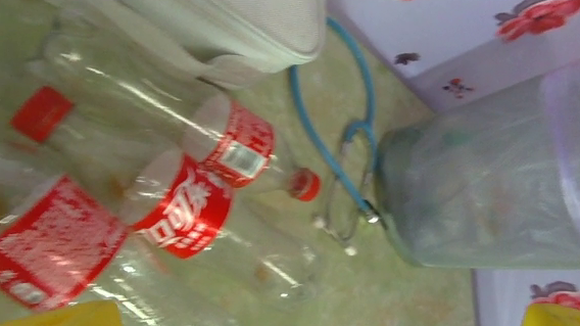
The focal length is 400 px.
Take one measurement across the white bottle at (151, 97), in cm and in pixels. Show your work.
True size ~ 23.5 cm
Edge pixels: (44, 41), (319, 185)
Size in the image = sqrt((319 - 44)**2 + (185 - 41)**2) = 310 px
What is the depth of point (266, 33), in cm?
29.3
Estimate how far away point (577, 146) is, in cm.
37.9
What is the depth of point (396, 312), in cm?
52.4
